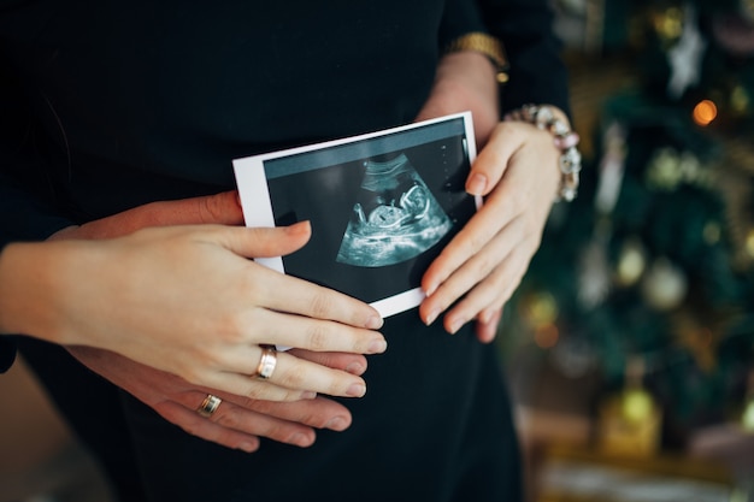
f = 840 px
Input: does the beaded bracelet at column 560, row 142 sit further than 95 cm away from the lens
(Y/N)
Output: N
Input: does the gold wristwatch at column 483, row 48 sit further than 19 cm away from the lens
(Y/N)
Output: Y
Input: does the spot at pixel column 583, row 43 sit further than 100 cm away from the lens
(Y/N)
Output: N
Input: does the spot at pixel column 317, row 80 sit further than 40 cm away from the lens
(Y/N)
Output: N
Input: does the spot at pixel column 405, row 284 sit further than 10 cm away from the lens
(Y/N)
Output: Y
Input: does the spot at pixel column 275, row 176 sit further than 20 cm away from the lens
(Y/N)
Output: Y
